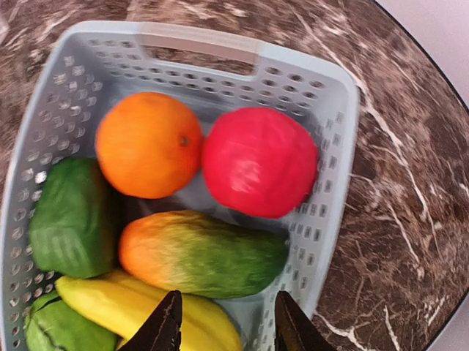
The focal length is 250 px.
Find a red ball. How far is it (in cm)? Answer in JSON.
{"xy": [259, 157], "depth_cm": 13.5}
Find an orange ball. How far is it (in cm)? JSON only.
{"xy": [149, 138], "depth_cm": 14.5}
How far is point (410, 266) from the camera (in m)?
0.206
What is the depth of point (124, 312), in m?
0.135
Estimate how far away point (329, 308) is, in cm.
20.2
